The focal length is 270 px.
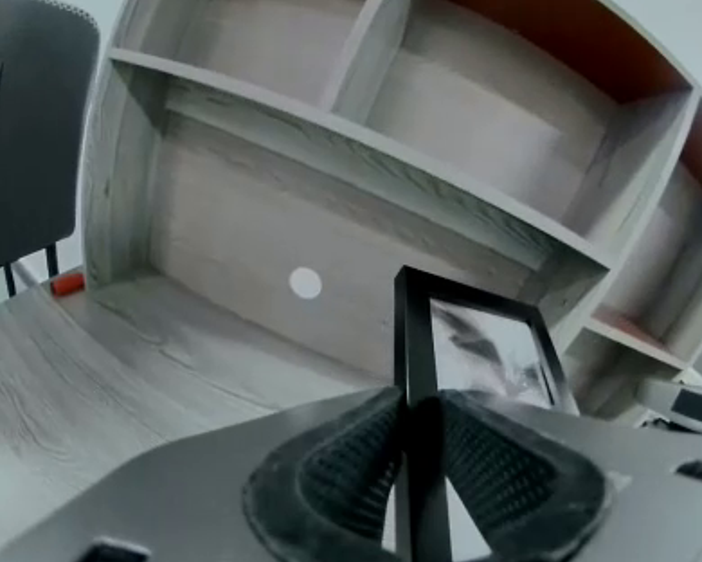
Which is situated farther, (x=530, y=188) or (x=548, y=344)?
(x=530, y=188)

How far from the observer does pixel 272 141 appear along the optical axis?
0.33m

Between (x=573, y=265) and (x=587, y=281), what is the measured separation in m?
0.04

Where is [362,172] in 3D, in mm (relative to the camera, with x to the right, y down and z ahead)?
(11, -133, 320)

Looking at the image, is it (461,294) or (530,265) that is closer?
(461,294)

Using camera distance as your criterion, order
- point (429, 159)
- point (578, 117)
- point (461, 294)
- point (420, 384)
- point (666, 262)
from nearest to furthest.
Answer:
point (420, 384)
point (461, 294)
point (429, 159)
point (578, 117)
point (666, 262)

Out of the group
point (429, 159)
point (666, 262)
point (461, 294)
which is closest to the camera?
point (461, 294)

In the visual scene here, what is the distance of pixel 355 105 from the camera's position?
24.3cm

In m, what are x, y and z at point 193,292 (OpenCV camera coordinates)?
(-0.281, 0.024, 0.475)

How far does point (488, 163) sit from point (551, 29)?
7.02 inches

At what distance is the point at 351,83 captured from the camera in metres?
0.20

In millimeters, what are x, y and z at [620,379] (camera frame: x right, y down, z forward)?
(447, 187, 315)

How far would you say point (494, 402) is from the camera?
8.9 cm

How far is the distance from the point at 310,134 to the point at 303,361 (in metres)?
0.33

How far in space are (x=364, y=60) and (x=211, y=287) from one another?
0.42 meters

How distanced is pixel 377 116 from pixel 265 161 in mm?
163

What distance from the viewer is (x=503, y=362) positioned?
0.13m

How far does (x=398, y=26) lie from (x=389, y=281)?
320 millimetres

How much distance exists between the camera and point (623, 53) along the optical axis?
0.418 feet

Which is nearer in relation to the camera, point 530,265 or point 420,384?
point 420,384

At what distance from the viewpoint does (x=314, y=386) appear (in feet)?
1.32

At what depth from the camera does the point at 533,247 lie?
0.992ft

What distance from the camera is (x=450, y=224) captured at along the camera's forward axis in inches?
12.65
